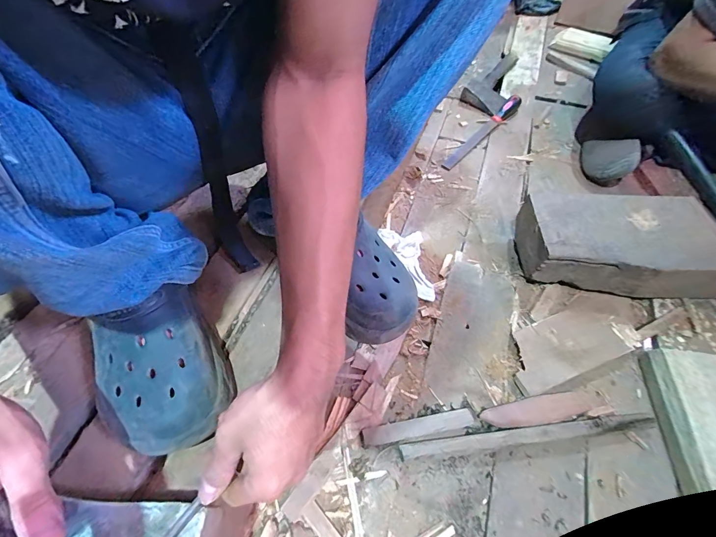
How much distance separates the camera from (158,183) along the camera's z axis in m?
0.34

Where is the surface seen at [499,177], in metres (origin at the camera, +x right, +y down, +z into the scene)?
(0.284, -0.182, 0.739)

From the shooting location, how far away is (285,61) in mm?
247

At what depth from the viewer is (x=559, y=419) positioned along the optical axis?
46.7 cm

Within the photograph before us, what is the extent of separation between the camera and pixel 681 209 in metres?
0.54

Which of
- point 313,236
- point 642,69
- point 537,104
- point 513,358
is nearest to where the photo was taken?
point 313,236

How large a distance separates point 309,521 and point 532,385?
0.32 meters

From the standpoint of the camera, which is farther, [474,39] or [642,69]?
[642,69]

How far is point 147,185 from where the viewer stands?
32.6 cm

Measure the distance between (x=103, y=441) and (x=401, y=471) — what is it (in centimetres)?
32.5

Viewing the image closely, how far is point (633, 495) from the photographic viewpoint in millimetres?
435

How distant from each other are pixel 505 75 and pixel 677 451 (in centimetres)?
91.8

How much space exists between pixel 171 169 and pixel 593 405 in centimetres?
56.9

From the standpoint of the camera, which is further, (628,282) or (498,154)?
(498,154)

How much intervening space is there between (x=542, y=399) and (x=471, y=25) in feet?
1.42

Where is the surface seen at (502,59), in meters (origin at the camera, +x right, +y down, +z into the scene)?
(0.407, -0.589, 1.037)

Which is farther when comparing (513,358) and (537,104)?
(537,104)

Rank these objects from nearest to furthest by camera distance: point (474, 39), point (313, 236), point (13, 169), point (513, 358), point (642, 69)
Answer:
point (13, 169), point (313, 236), point (474, 39), point (513, 358), point (642, 69)

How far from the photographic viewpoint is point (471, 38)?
0.918 ft

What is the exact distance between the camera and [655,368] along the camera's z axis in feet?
1.63

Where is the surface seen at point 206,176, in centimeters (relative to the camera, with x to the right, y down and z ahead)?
(-15.5, -9.4, 37.7)

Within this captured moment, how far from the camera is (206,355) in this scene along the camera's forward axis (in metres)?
0.36

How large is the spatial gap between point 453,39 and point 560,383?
428mm
